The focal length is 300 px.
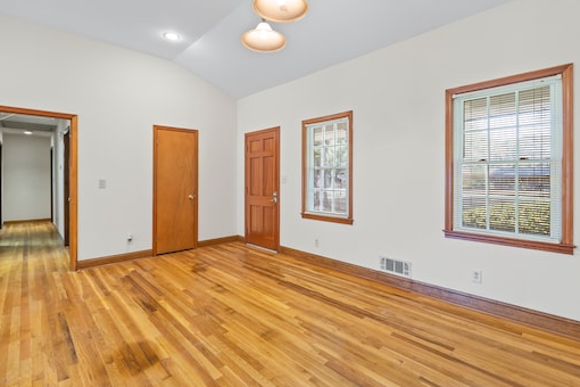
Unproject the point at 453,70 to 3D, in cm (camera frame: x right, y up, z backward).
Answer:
(169, 128, -293)

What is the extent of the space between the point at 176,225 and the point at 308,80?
3288mm

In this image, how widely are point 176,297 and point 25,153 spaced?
8559 millimetres

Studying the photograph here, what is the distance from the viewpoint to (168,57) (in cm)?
492

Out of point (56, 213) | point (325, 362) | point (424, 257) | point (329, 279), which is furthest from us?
point (56, 213)

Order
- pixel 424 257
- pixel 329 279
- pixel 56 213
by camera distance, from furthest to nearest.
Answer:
pixel 56 213, pixel 329 279, pixel 424 257

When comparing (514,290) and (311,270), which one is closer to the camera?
(514,290)

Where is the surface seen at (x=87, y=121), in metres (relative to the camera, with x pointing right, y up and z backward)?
(-2.89, 1.05, -4.34)

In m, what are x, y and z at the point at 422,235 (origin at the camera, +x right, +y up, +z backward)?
(1.47, -0.45, -3.25)

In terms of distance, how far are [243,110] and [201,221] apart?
2243 mm

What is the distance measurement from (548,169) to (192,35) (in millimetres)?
4480

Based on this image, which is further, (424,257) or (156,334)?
(424,257)

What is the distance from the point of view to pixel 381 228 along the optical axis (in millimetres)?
3632

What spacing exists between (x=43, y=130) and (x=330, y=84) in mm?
7930

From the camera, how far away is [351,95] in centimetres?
389

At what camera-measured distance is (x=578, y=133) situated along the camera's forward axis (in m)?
2.27

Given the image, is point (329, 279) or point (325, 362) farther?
point (329, 279)

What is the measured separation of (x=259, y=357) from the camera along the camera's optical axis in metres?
2.25

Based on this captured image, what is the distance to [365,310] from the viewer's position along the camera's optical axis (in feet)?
9.71

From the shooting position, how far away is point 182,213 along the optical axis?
5312 mm

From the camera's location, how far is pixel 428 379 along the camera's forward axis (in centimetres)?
196

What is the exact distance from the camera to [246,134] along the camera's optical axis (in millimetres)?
5757

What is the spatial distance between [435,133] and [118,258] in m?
4.71
